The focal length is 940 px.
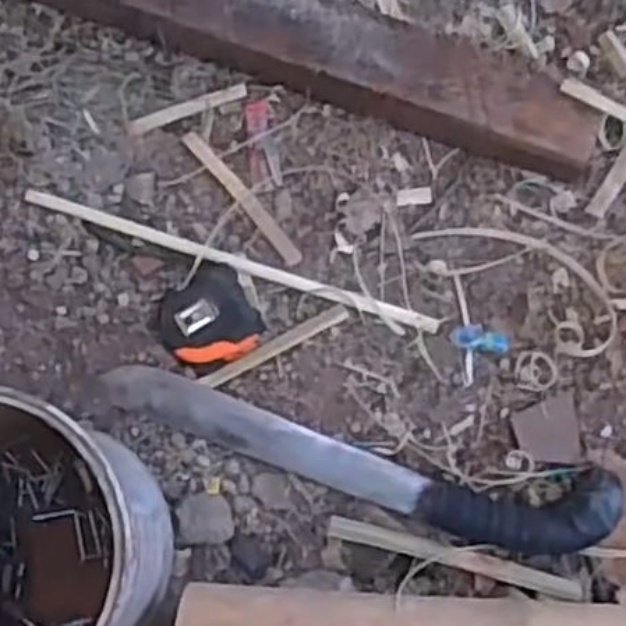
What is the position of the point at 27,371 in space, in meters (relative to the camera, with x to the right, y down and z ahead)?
(-0.219, 0.045, 0.709)

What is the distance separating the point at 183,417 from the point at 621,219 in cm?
35.9

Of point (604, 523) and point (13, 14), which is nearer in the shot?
point (604, 523)

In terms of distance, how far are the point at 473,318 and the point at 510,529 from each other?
157mm

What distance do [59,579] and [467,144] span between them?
0.436 metres

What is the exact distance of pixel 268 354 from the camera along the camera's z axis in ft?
2.370

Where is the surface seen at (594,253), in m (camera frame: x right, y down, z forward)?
(0.206, -0.044, 0.716)

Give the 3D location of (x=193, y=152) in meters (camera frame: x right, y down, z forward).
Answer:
(-0.096, -0.128, 0.750)

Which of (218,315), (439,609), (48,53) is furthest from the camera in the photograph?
(48,53)

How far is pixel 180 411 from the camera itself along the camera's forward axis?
0.707 meters

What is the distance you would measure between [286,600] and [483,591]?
0.158 metres

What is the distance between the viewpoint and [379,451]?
70.0 cm

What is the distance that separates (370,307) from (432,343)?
0.176ft

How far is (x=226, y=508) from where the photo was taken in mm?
688

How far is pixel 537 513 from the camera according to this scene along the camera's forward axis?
659 mm

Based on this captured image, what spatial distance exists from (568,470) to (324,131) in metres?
0.315

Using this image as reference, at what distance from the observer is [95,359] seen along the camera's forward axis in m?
0.716

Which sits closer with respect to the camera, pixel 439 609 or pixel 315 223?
pixel 439 609

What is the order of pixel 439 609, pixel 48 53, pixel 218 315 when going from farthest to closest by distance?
pixel 48 53 → pixel 218 315 → pixel 439 609

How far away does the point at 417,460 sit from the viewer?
27.45 inches

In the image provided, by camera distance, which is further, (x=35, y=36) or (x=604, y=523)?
(x=35, y=36)

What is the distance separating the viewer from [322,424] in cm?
71.0

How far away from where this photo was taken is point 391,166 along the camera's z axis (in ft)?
2.430
